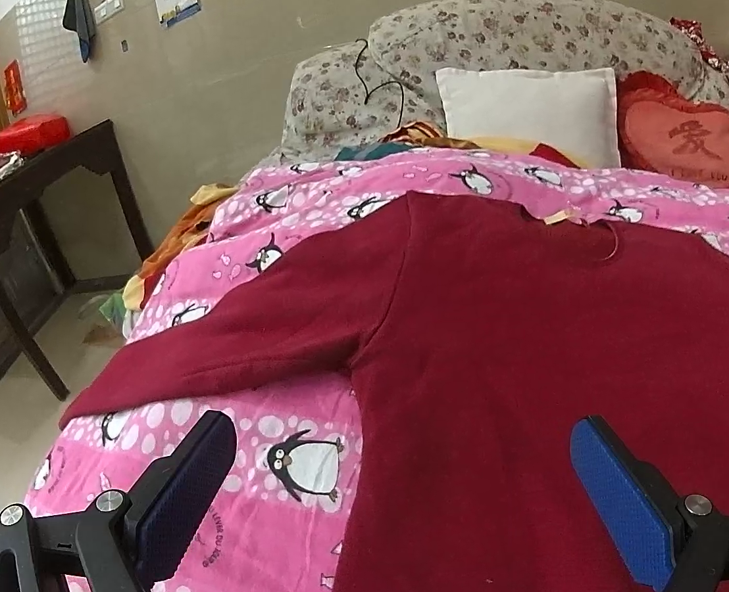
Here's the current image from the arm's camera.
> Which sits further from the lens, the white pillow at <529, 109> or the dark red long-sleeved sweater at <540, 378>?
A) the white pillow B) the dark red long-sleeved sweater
A) the white pillow
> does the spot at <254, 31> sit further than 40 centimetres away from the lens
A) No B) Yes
B) Yes
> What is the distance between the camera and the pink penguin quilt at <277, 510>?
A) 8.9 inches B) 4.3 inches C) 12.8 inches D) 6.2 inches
A) 8.9 inches
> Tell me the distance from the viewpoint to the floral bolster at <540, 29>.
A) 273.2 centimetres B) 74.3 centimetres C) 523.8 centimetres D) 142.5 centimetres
B) 74.3 centimetres
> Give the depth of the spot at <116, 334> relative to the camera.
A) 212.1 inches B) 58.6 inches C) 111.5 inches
B) 58.6 inches
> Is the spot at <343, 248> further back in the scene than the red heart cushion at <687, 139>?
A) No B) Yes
A) No
